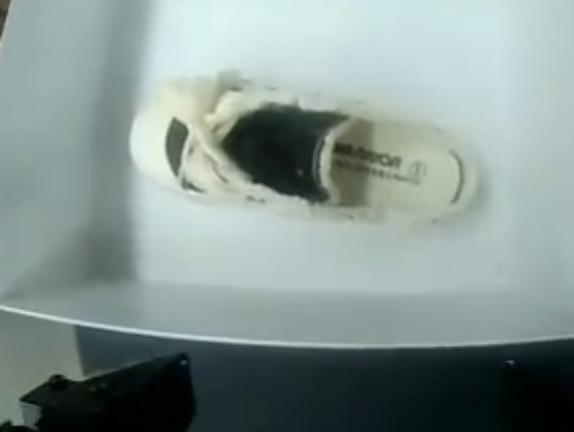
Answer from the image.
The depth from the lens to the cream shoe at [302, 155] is 26.9 cm.
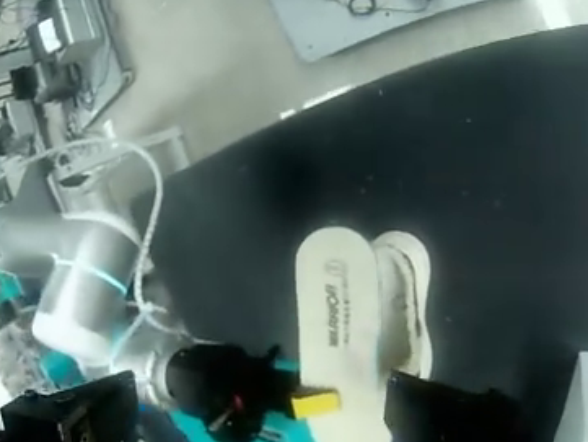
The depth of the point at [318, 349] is 26.4 cm.
